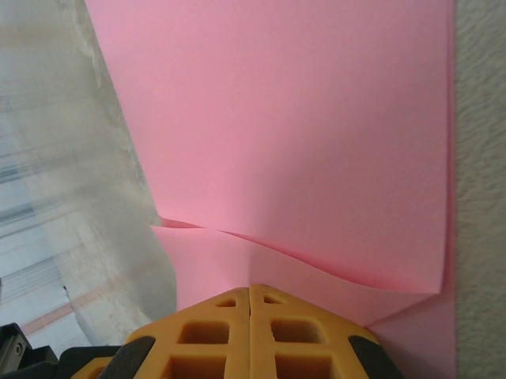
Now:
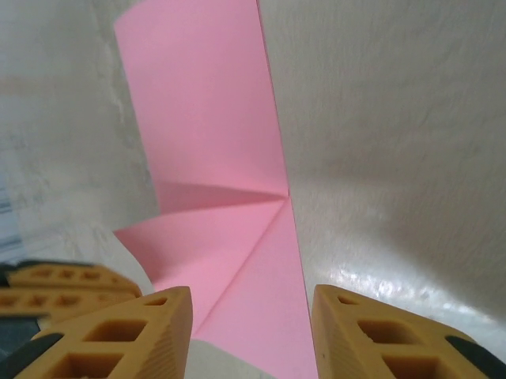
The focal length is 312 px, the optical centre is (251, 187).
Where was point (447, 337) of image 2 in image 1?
on the gripper
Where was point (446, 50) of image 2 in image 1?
out of view
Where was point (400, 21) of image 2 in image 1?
out of view
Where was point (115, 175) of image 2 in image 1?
[101, 162]
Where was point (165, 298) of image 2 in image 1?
on the gripper
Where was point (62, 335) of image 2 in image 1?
on the gripper
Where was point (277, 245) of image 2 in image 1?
hidden
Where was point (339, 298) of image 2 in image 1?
on the gripper
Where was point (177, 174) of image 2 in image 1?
[184, 180]
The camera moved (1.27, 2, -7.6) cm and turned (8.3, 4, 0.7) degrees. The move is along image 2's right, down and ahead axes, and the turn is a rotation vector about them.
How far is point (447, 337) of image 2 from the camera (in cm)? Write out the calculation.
Same point in image 1: it moves with the camera, so can't triangulate
Estimated depth ≈ 6.2 cm
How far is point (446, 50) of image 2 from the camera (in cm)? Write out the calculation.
Same point in image 1: out of view, so can't triangulate
Estimated depth ≈ 8.0 cm
